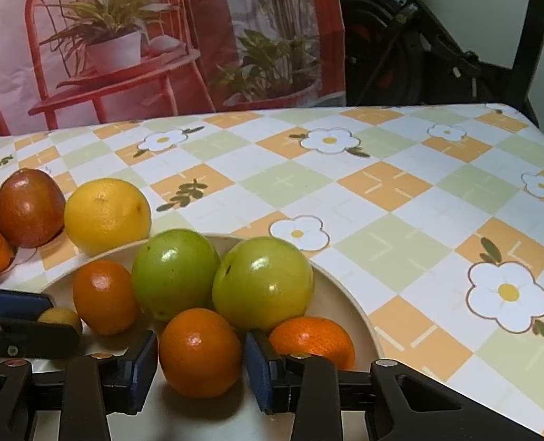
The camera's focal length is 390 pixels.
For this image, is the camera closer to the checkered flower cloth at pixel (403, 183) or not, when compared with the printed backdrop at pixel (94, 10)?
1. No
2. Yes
2. Yes
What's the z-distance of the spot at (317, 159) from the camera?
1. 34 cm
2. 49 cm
1. 34 cm
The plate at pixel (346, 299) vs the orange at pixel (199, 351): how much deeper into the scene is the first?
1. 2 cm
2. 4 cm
2. 4 cm
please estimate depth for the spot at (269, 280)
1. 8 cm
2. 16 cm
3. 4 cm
2. 16 cm
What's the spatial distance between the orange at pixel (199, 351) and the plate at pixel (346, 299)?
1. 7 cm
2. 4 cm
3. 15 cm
1. 7 cm
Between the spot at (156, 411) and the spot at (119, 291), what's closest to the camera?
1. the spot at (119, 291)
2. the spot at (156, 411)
2. the spot at (156, 411)
